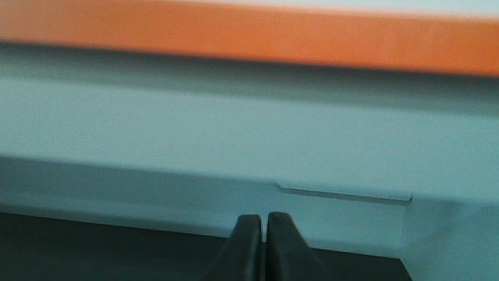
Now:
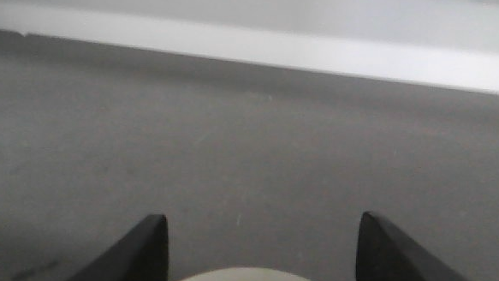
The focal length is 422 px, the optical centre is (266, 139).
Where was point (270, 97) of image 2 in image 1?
[172, 259]
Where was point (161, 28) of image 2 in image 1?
[88, 204]
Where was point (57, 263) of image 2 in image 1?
out of view
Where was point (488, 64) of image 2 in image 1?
[322, 229]
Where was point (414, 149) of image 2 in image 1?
out of view
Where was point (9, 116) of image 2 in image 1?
out of view
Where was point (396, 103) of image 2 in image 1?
hidden
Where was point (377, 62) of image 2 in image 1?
hidden
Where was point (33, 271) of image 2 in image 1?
out of view
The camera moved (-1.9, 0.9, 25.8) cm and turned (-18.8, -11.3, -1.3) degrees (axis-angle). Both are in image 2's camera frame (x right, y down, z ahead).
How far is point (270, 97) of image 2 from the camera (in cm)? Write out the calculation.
In image 1: (172, 259)
Lens distortion: small
Corrected for the turn = (172, 259) rotated by (18.8, 11.3, 1.3) degrees = (258, 115)
Shift in y = 115 - 97 = 18 px
Pixels from centre = 115 - 139 = -24 px
Depth = (focal length * move down - pixels from centre * move ahead) / shift = (422 * 0.9 - (-24) * 25.8) / 18 = (379.8 - (-619.2)) / 18 = 999 / 18 = 55.5 cm
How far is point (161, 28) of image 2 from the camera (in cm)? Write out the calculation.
In image 1: (88, 204)
Lens distortion: small
Corrected for the turn = (88, 204) rotated by (18.8, 11.3, 1.3) degrees = (180, 61)
Shift in y = 61 - 28 = 33 px
Pixels from centre = 61 - 139 = -78 px
Depth = (focal length * move down - pixels from centre * move ahead) / shift = (422 * 0.9 - (-78) * 25.8) / 33 = (379.8 - (-2012.4)) / 33 = 2392.2 / 33 = 72.5 cm
